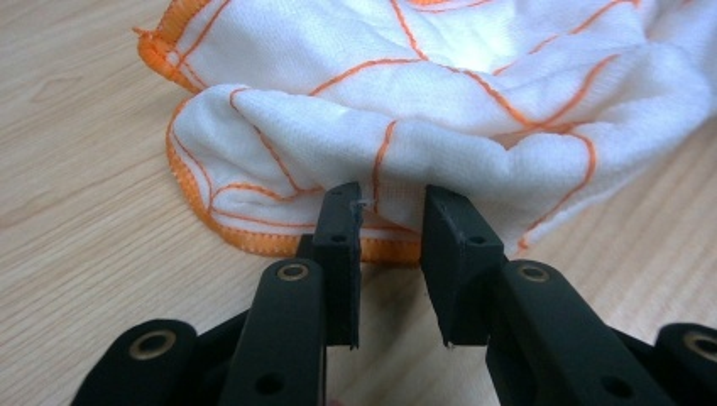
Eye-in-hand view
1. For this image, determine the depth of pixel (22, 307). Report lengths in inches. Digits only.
4.4
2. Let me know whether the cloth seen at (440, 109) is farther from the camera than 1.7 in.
Yes
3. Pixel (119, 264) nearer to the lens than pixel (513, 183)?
No
